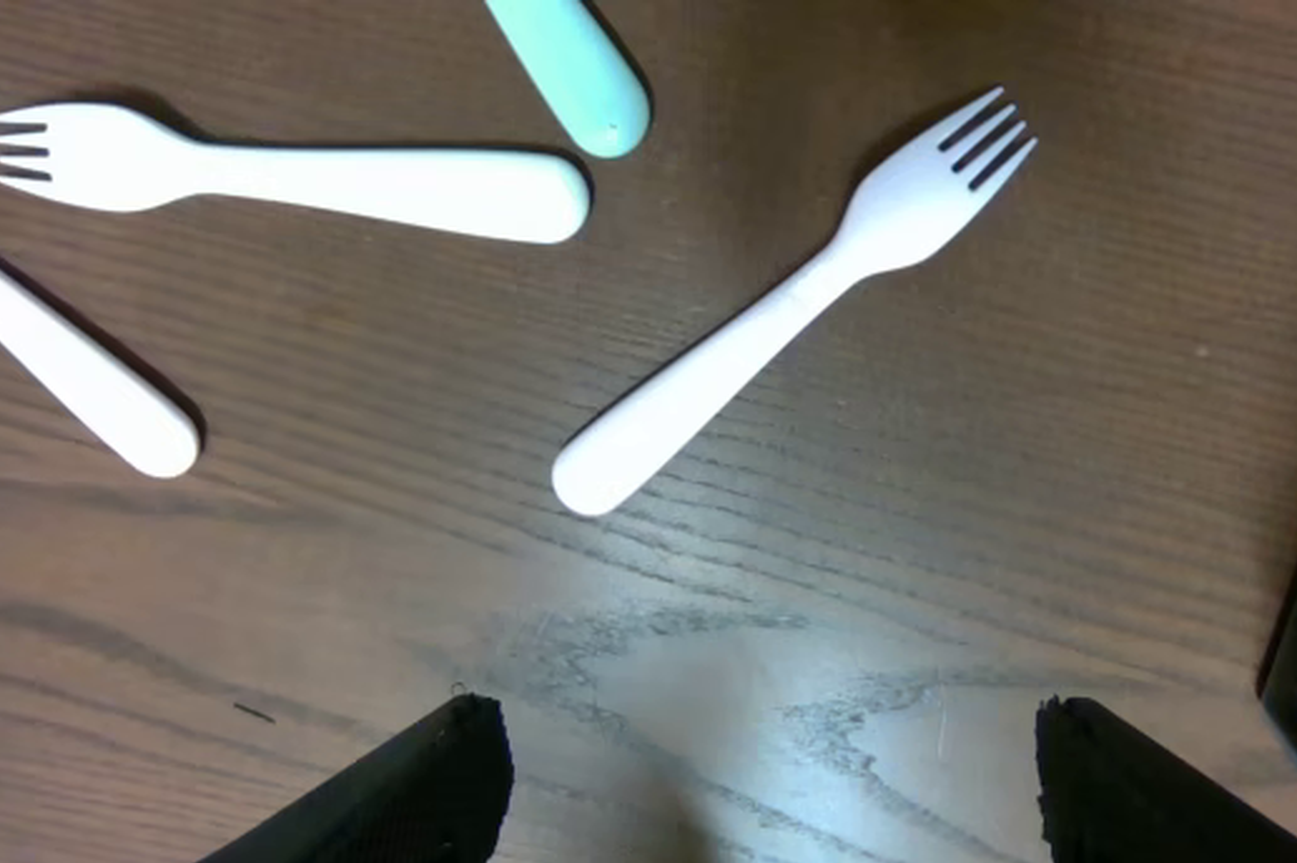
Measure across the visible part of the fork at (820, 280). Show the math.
Actual span ≈ 15.9 cm
Edges: (559, 499), (1012, 121)
Span in the image = sqrt((1012 - 559)^2 + (499 - 121)^2) = 590 px
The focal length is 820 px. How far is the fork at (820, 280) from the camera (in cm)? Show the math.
Depth = focal length * actual span / span in the image = 820 * 15.9 / 590 = 22.1 cm
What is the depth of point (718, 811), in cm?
26.0
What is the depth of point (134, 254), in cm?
22.3
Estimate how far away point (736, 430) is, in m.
0.23
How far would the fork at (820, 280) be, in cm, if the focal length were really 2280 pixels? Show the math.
Depth = focal length * actual span / span in the image = 2280 * 15.9 / 590 = 61.4 cm
